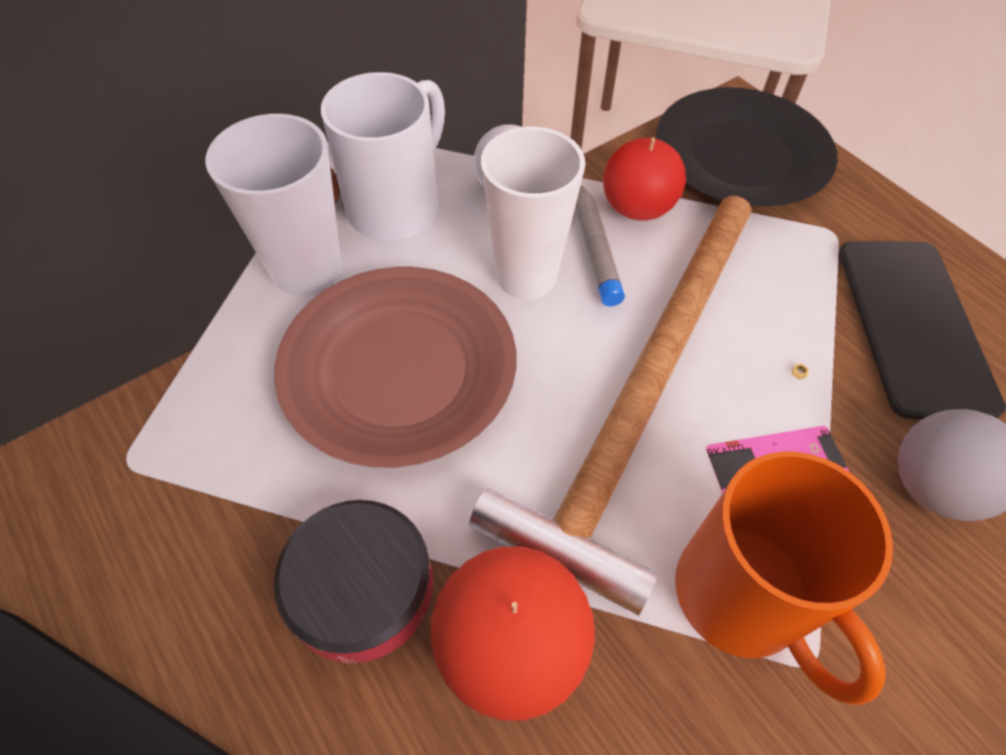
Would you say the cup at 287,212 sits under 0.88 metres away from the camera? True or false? true
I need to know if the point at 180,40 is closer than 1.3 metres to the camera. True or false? true
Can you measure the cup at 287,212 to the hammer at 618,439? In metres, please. 0.255
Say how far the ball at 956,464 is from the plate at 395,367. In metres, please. 0.349
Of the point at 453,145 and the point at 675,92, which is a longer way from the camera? point at 675,92
